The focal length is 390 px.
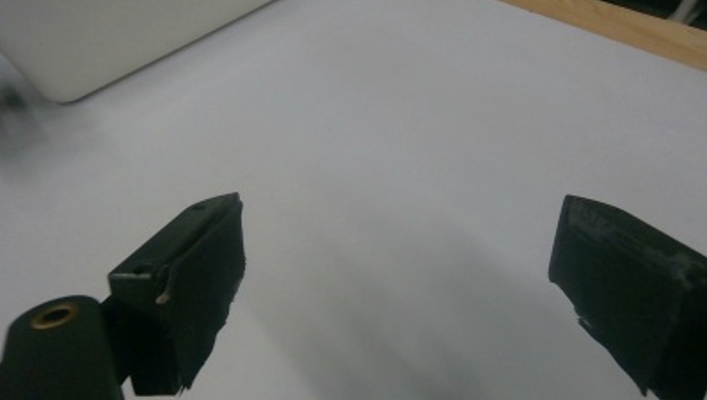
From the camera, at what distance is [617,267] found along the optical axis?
73 millimetres

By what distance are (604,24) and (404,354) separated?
374 mm

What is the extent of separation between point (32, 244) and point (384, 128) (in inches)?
9.52

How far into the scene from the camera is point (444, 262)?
0.705 ft

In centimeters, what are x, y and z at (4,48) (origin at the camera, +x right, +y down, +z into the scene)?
(-24.7, -10.7, 27.4)

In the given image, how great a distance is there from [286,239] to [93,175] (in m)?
0.158

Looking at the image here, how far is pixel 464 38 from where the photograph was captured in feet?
1.114

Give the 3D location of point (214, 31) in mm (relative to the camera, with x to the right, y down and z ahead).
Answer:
(-137, -166, 376)

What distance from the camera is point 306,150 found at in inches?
10.79

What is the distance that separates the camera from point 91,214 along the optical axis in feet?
0.839

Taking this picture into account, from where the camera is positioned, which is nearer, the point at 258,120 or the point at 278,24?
the point at 258,120

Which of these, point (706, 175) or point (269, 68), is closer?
point (706, 175)

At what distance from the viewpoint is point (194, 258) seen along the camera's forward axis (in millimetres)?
73

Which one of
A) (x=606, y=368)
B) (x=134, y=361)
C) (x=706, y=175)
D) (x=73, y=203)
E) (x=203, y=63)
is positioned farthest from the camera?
(x=203, y=63)

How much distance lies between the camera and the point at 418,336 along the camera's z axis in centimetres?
19.2

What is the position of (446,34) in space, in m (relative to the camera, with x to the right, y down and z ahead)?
(0.084, -0.150, 0.345)

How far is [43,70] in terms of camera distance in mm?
292

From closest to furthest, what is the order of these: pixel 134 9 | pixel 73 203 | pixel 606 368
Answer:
pixel 606 368
pixel 73 203
pixel 134 9

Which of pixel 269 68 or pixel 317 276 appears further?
pixel 269 68

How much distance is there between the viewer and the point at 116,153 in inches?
11.31

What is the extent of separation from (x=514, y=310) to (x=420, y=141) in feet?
0.417

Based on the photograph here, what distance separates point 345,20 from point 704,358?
14.70 inches

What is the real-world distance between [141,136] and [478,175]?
0.251 metres
